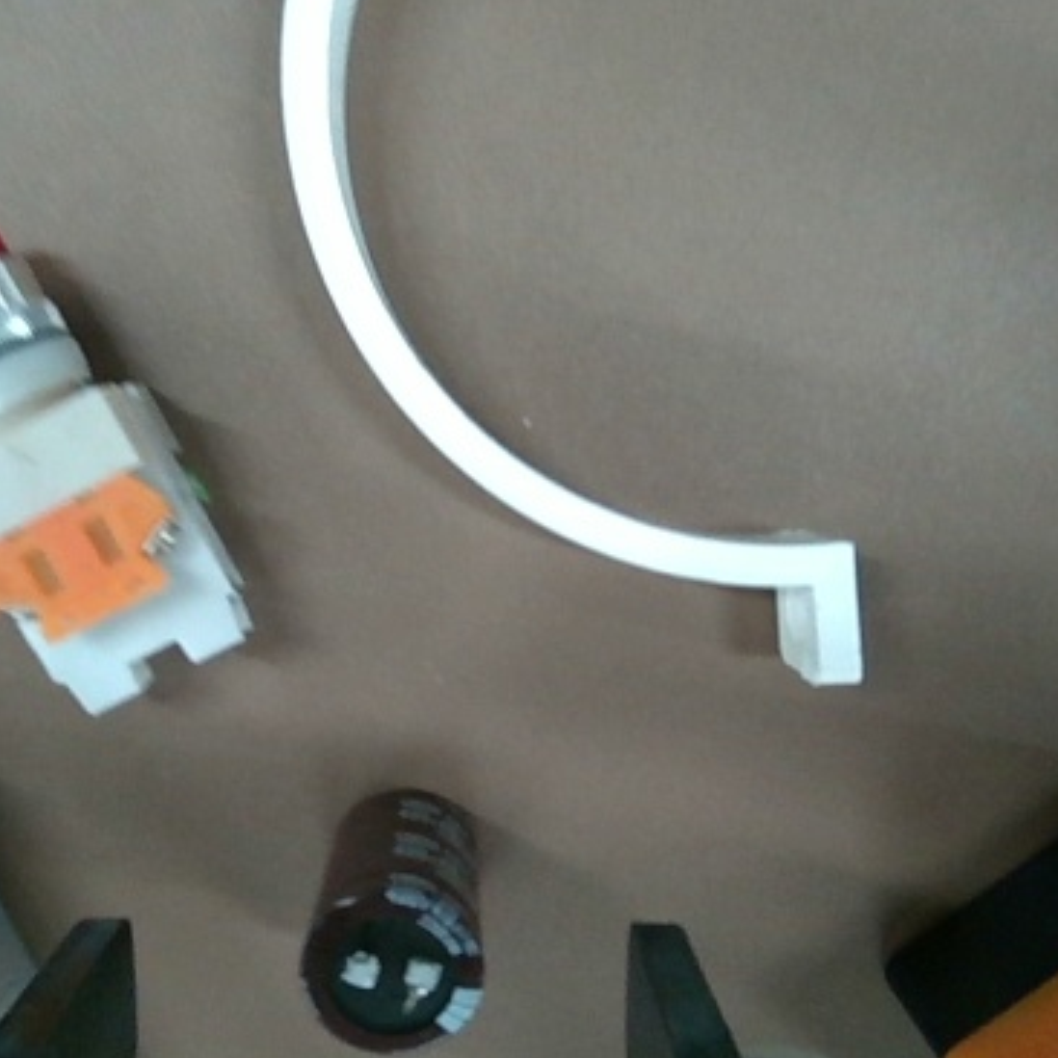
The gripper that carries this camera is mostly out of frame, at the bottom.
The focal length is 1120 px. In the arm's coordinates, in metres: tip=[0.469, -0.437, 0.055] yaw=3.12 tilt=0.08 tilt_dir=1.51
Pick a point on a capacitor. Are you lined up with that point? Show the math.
Capacitor: pixel (397, 920)
Where the gripper would land: (384, 959)
Error right in the image ~ 0.003 m
Error up in the image ~ 0.006 m
Image right, in the arm's axes = (cos(yaw), sin(yaw)) = (cos(3.12), sin(3.12)) = (-1.000, 0.022)
Image up, in the arm's axes = (-sin(yaw), cos(yaw)) = (-0.022, -1.000)
Move = error right * image right + error up * image up = 0.003 * (-1.000, 0.022) + 0.006 * (-0.022, -1.000) = (-0.003, -0.006) m
Goal = tip + move = (0.469, -0.437) + (-0.003, -0.006) = (0.466, -0.443) m
Length of the move = sqrt((-0.003)**2 + (-0.006)**2) = 0.007 m
Lined up (within 0.02 m)? 0.007 < 0.02, so yes
